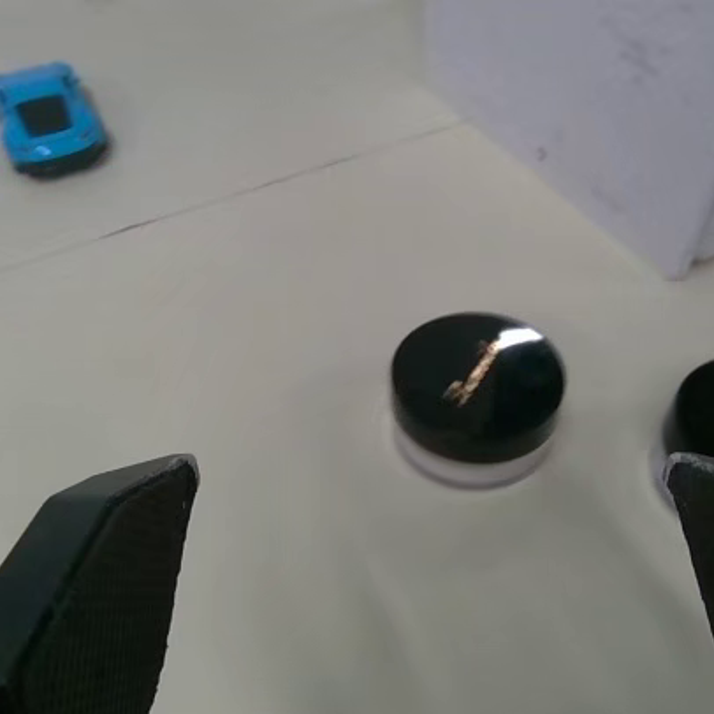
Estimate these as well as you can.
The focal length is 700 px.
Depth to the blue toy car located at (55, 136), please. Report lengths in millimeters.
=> About 316 mm.
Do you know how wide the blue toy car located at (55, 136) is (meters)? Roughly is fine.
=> About 0.04 m.
